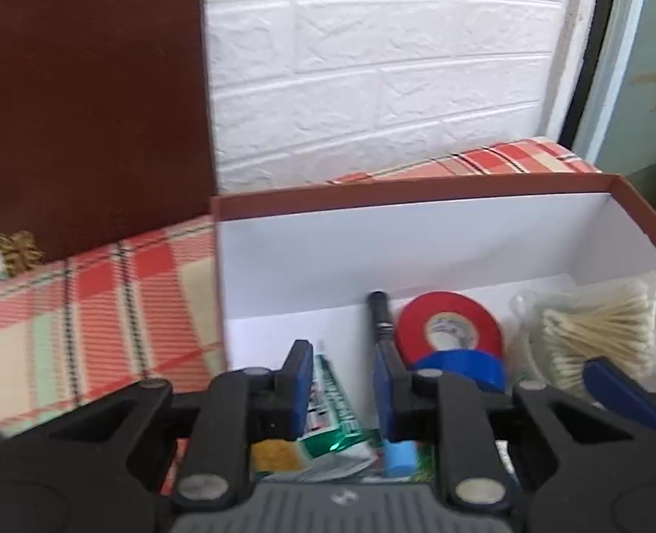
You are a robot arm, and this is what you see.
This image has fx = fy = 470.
* **range to pixel (x=254, y=34):** 0.354 metres
* **red roll (x, y):** (x=448, y=330)
* **pixel (x=24, y=177) to the green tube @ (x=333, y=401) dist:** 0.280 metres
